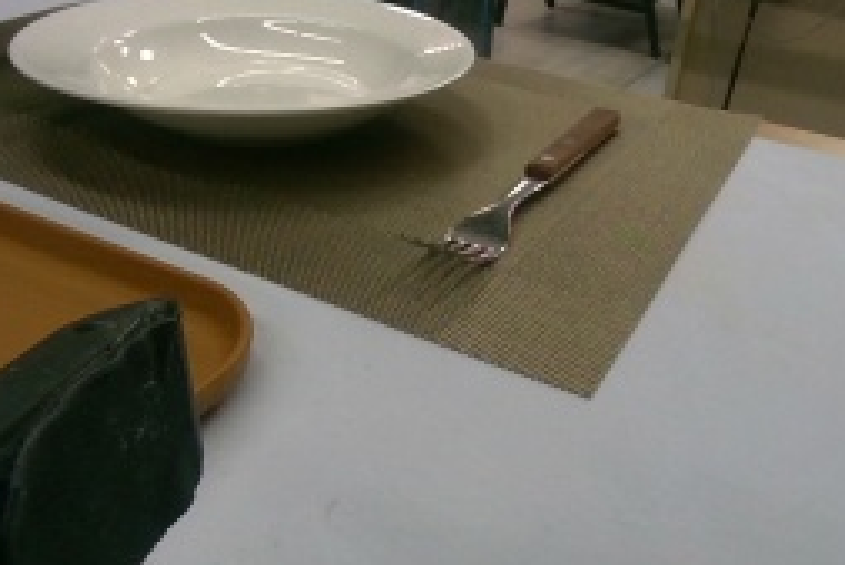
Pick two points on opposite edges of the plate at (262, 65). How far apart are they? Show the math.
Actual size ≈ 19.3 cm
Opposite edges: (15, 65), (469, 65)
Apparent size = 469 - 15 = 454 px
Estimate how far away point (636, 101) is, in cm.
44.7
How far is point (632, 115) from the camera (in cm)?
42.3
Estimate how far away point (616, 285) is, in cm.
26.4
